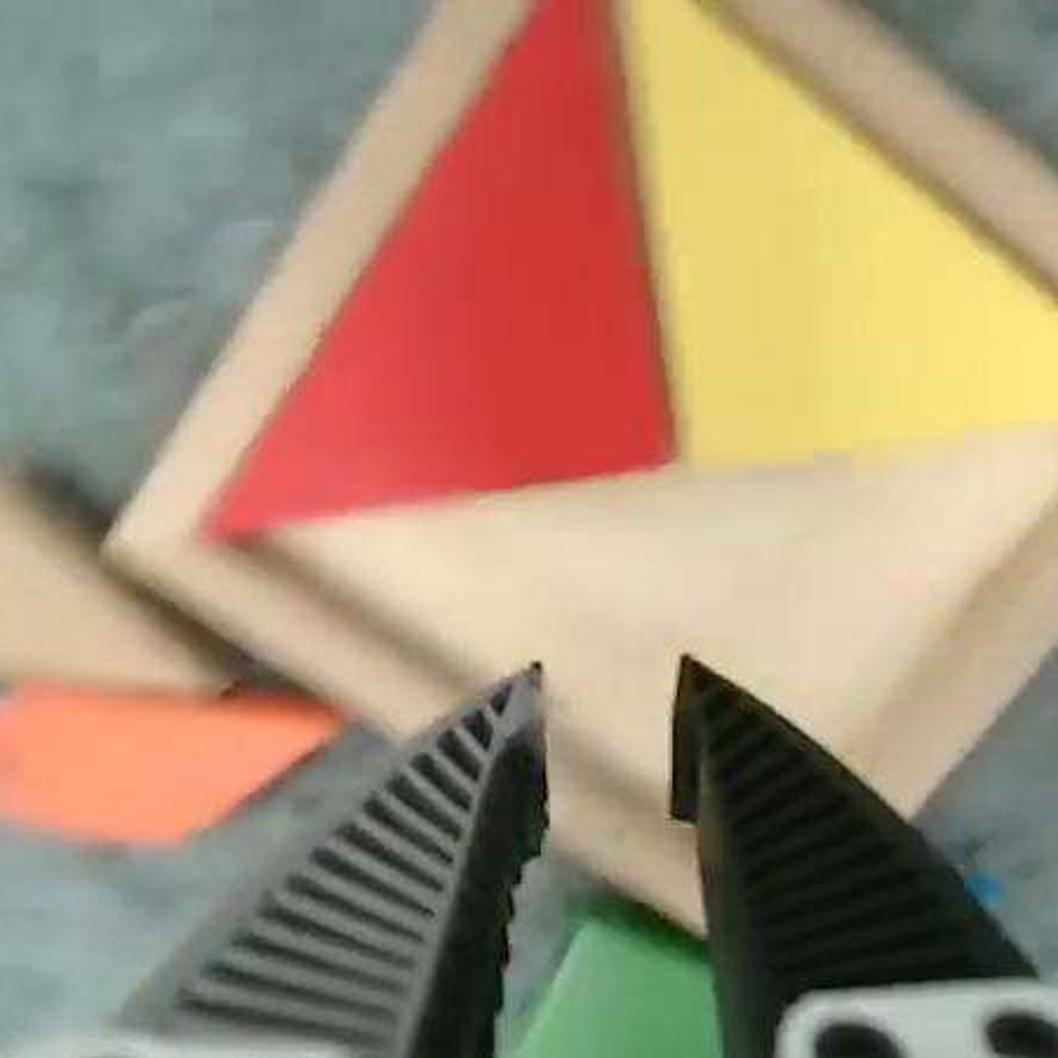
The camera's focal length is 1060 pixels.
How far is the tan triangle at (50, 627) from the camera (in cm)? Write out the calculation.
Physical size: about 2.3 cm
Edges: (0, 680), (105, 570)
Size in pixels = sqrt((105 - 0)^2 + (680 - 570)^2) = 152 px
Distance from the camera = focal length * physical size / size in pixels = 1060 * 2.3 / 152 = 16.0 cm
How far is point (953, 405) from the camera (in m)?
0.153
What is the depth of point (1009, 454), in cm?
16.2
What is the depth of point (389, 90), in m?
0.142
